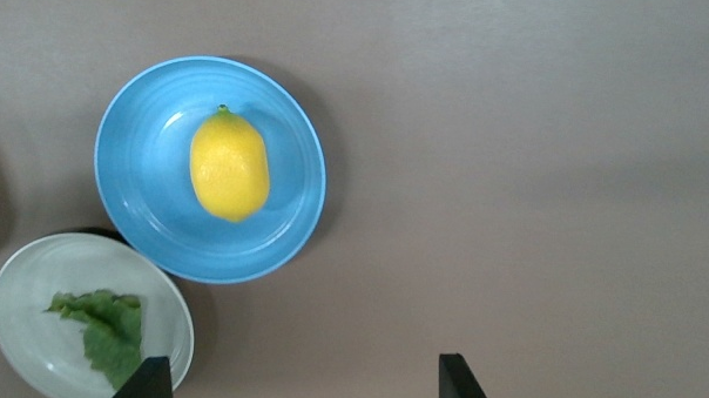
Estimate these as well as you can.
| end effector to the lemon at pixel (228, 164) axial | 7.4 inches |
| up-down alignment to the lemon at pixel (228, 164), tool frame | 2.4 inches up |
| lateral move to align with the lemon at pixel (228, 164) | 2.7 inches left |
